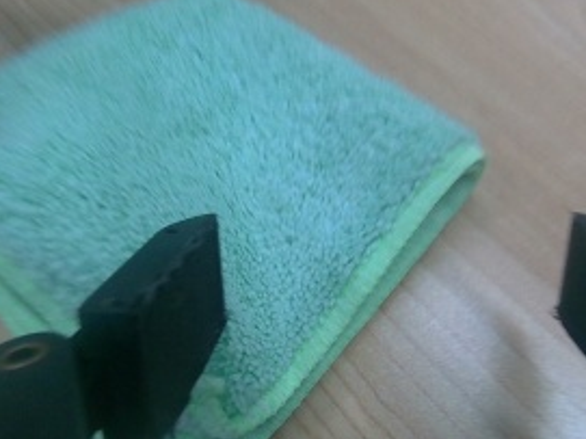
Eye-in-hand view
> hey which is further back, pixel <453, 254> or pixel <381, 52>
pixel <381, 52>
> In this picture, how far from the camera is pixel <59, 137> (centimetres)?
13.8
> Tell me the distance from the camera to pixel <550, 290>. (in centimetres)
12.4
> Distance between pixel <502, 368> and pixel <453, 254> please
(in centimetres)
3.4
> Tell me the distance from the viewpoint to pixel <57, 318>. (in centimetres)
10.4
